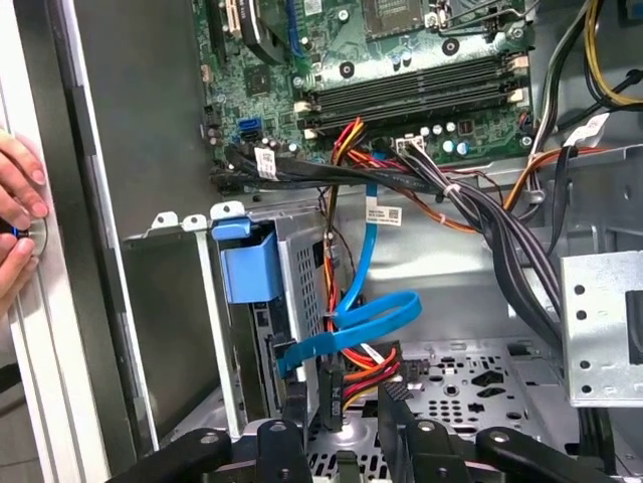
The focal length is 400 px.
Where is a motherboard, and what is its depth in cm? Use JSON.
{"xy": [432, 72], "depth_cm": 28.0}
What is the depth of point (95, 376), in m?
0.197
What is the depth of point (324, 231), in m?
0.270
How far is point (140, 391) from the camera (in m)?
0.199
